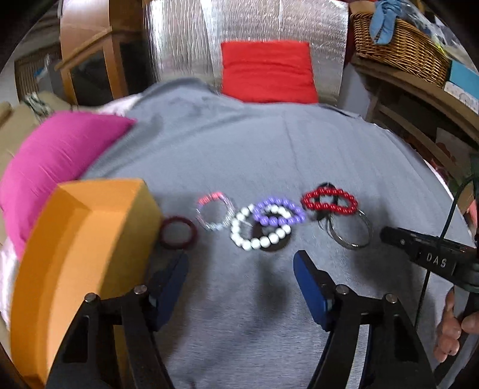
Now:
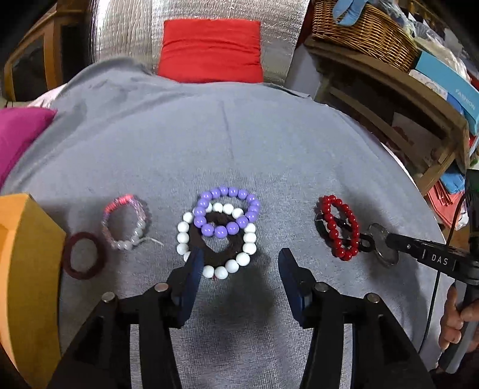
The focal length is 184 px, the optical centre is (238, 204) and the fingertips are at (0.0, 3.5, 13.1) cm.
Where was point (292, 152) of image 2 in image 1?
[344, 169]
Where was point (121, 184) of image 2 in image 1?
[210, 184]
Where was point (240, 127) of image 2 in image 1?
[303, 145]
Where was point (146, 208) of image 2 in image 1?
[234, 203]
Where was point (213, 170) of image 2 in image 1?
[285, 178]
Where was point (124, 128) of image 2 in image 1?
[205, 141]
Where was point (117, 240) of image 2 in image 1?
[211, 223]
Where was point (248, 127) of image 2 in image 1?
[310, 145]
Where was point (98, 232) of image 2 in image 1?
[192, 217]
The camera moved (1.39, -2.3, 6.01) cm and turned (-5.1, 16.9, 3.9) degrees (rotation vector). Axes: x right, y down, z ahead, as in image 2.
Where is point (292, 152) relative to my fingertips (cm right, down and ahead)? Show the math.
Same point in image 1: (344, 169)
Lens distortion: too large to triangulate
Depth by eye ≈ 24.4 cm
Right of the camera ≈ 7.5 cm
Down from the camera ≈ -7.4 cm
Offset = (right, down, depth) − fingertips = (7.5, -7.4, 24.4) − (0.0, 3.5, 13.1) = (7.5, -10.9, 11.3) cm
Would closing now pinch that exact spot? no
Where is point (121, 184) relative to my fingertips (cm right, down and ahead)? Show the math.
Same point in image 1: (210, 184)
Lens distortion: too large to triangulate
Depth by eye ≈ 16.9 cm
Right of the camera ≈ -12.7 cm
Down from the camera ≈ -2.2 cm
Offset = (right, down, depth) − fingertips = (-12.7, -2.2, 16.9) − (0.0, 3.5, 13.1) = (-12.7, -5.7, 3.8) cm
Would closing now pinch that exact spot? no
